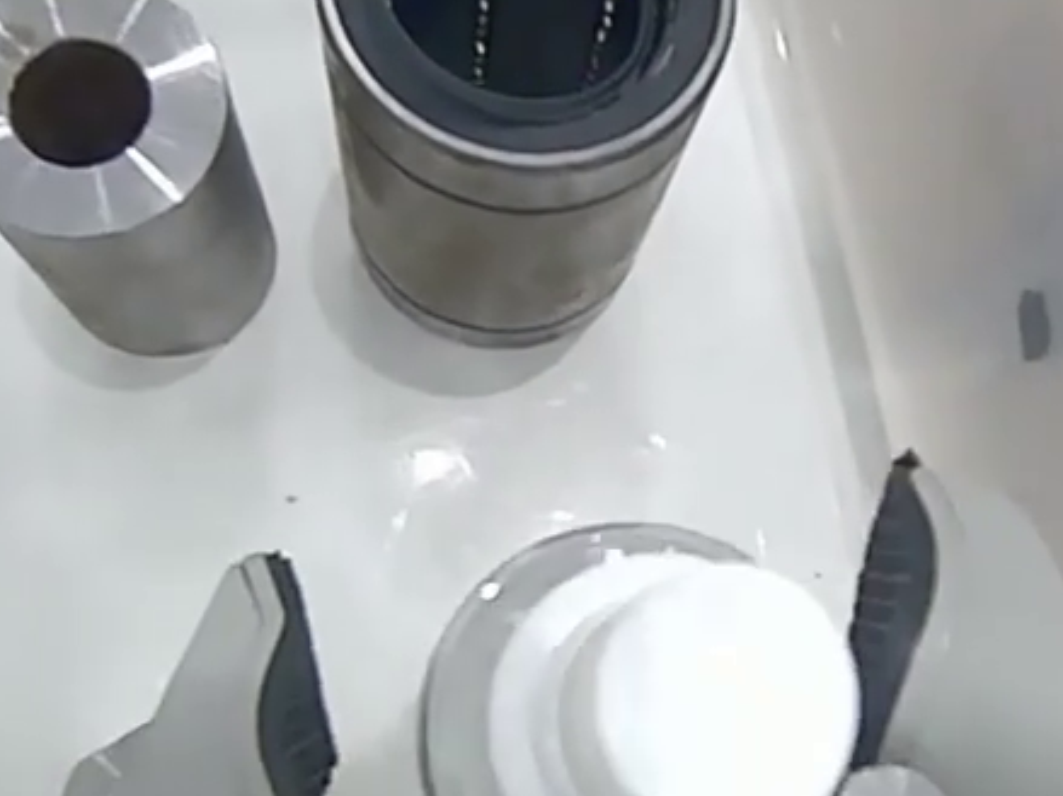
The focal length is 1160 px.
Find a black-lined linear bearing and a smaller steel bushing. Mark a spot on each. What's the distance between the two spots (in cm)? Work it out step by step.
Black-lined linear bearing: pixel (519, 61), depth ~ 17.0 cm
Smaller steel bushing: pixel (93, 160), depth ~ 16.0 cm
Offset across the image ~ 6.1 cm
Depth offset = 17.0 - 16.0 = 1.0 cm
Total distance = sqrt(offset across the image**2 + depth offset**2) = sqrt(6.1**2 + 1.0**2) = 6.2 cm
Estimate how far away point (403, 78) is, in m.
0.135
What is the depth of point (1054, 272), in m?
0.155
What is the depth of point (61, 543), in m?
0.193
